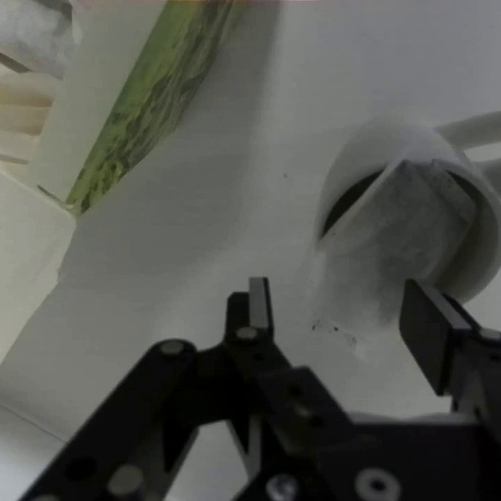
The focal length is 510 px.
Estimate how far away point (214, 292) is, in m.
0.367
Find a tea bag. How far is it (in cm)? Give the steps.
Location: (394, 239)
Endpoints: (333, 336), (439, 164)
Size in pixels = sqrt((439 - 333)^2 + (336 - 164)^2) = 202 px
Physical size ≈ 7.9 cm
Distance = focal length * physical size / size in pixels = 510 * 7.9 / 202 = 19.9 cm
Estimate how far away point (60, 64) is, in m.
0.227
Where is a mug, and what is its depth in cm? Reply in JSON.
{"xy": [353, 178], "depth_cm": 19.2}
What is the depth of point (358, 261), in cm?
19.5
